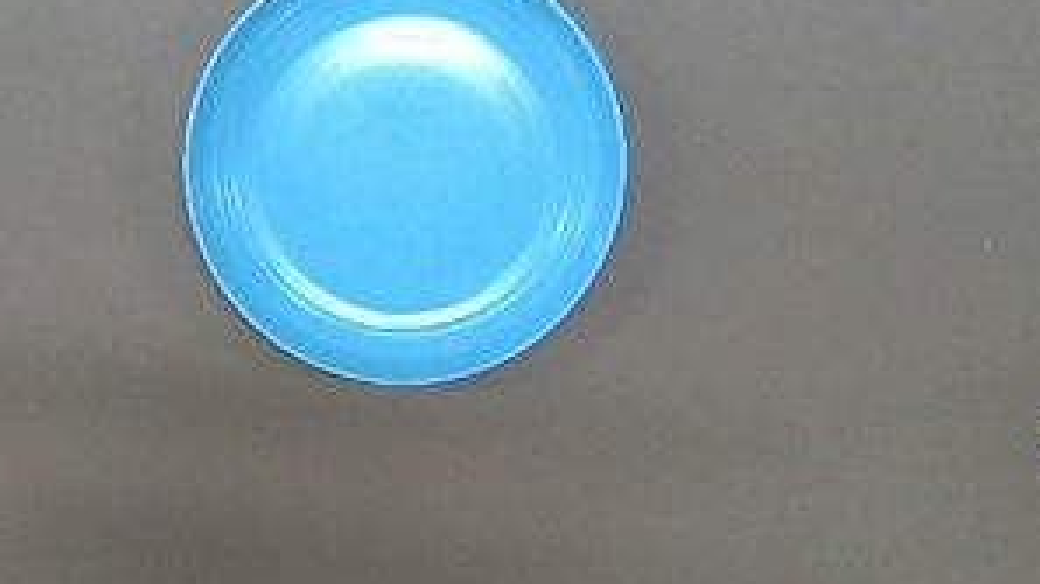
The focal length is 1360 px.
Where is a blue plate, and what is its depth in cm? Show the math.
Pixel: (400, 166)
Opposite edges: (183, 164), (625, 164)
Apparent size = 625 - 183 = 442 px
Actual size ≈ 19.7 cm
Distance from the camera = focal length × actual size / apparent size = 1360 × 19.7 / 442 = 60.6 cm
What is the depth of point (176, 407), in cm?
64.4
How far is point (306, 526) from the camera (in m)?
0.651
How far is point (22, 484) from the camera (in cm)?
64.9
